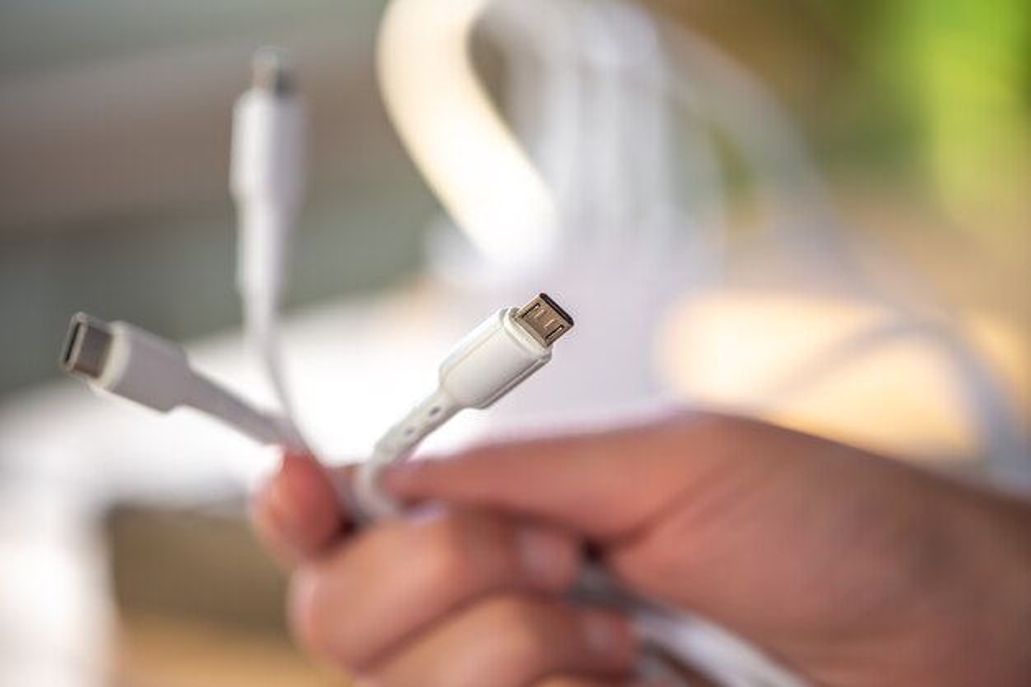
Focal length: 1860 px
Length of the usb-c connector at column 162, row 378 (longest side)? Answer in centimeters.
4 cm
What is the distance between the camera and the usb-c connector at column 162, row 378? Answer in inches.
11 in
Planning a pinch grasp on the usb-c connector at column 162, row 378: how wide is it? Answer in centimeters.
1 cm
